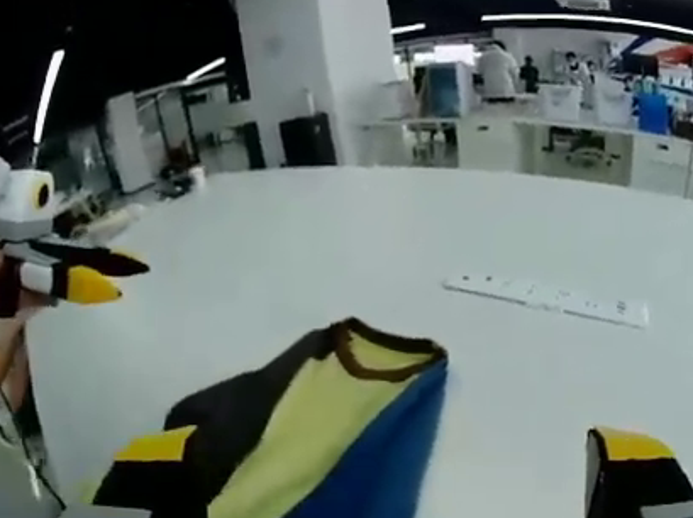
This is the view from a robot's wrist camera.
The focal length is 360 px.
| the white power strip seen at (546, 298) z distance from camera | 42.7 centimeters |
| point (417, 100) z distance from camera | 247.4 centimeters |
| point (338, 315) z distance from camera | 49.7 centimeters |
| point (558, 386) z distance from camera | 30.0 centimeters |
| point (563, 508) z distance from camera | 19.0 centimeters |
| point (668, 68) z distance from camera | 312.9 centimeters |
